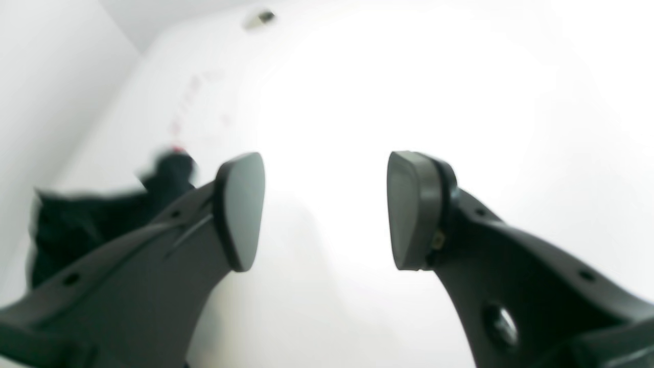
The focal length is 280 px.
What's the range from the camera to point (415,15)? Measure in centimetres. Depth: 35.6 centimetres.
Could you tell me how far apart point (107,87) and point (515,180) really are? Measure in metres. Close to 0.682 metres.
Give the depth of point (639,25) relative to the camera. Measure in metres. It's 0.247 metres away.
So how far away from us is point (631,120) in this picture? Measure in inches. Maybe 8.0 inches.
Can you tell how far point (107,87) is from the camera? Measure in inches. Close to 20.8 inches.
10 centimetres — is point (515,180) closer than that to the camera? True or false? False.
